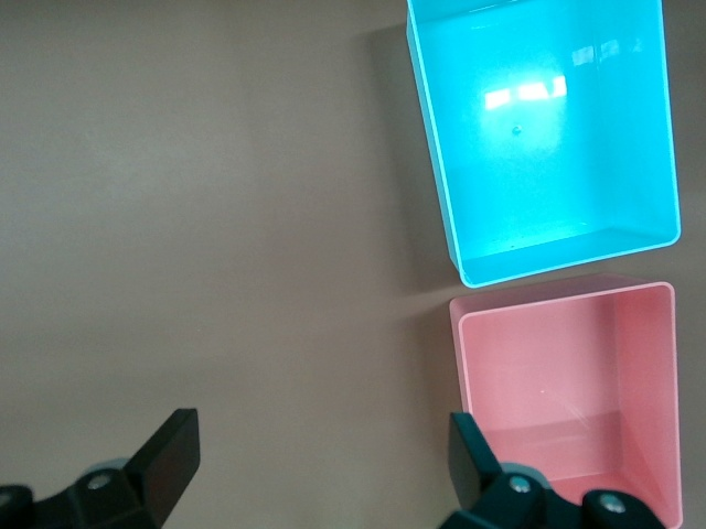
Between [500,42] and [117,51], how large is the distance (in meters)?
0.468

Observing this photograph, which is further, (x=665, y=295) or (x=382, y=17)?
(x=382, y=17)

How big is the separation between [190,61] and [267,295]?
308 millimetres

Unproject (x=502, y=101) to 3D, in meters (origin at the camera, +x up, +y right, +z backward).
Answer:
(0.204, 0.182, -0.526)

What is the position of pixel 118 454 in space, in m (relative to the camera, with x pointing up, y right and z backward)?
(-0.275, -0.346, -0.616)

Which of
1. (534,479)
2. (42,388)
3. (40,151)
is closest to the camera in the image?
(534,479)

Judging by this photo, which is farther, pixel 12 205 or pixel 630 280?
pixel 12 205

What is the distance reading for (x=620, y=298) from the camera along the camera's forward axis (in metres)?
0.556

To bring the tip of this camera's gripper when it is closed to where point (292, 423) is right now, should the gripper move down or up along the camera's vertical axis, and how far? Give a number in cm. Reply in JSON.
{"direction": "down", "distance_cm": 16.4}

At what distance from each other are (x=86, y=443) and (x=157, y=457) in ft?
2.077

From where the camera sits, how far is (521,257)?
52.4cm

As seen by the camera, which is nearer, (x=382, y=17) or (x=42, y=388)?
(x=382, y=17)

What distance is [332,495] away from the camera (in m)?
0.625

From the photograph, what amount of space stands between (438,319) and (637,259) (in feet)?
0.893

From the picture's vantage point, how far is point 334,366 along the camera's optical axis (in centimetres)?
58.9

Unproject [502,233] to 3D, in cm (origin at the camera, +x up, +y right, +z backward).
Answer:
(4.3, 19.1, -55.7)

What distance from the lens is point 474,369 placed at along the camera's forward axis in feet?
1.934

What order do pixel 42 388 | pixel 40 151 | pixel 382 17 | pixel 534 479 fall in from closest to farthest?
pixel 534 479 → pixel 382 17 → pixel 40 151 → pixel 42 388

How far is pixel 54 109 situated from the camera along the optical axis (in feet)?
1.747

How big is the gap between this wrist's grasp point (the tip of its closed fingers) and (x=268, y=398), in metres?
0.466

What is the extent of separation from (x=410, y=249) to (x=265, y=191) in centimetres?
20.3

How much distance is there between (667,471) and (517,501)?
58.9 cm

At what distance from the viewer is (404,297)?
22.45 inches

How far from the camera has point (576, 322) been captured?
0.576 metres

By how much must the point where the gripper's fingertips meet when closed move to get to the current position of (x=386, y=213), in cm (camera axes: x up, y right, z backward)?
(12.8, 5.0, -38.7)

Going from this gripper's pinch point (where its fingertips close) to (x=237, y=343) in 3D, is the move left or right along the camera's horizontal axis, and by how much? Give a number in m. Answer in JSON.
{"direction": "left", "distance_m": 0.151}

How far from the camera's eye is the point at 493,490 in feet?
0.338
